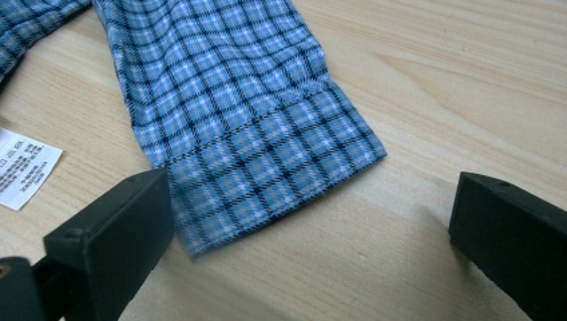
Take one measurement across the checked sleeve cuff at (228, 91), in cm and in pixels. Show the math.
Real size ≈ 8.1 cm
Opposite edges: (134, 133), (323, 50)
Apparent size = √((323 − 134)² + (133 − 50)²) = 206 px
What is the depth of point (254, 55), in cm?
12.4
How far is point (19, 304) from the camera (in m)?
0.045
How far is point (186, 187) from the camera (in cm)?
10.0
